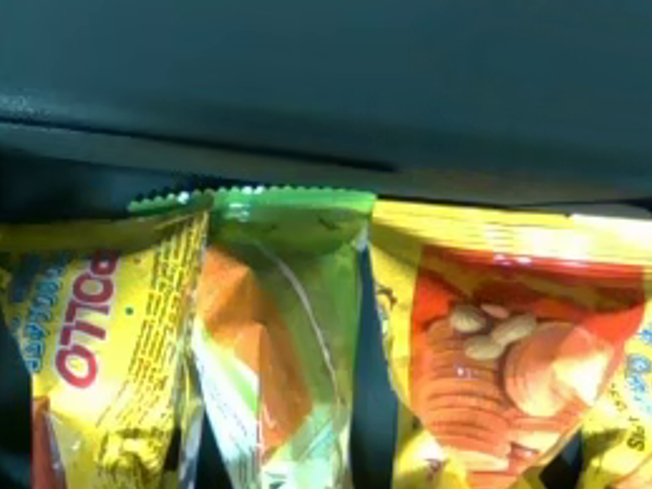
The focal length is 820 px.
- Checking: how far is the point at (23, 117) from my camera right now in inches?
- 4.5 inches.
- Quick one: depth of the point at (607, 374) in inches?
- 6.9 inches.
- camera to the point at (477, 54) distance pls
(Unit: inches)
- 5.4 inches.
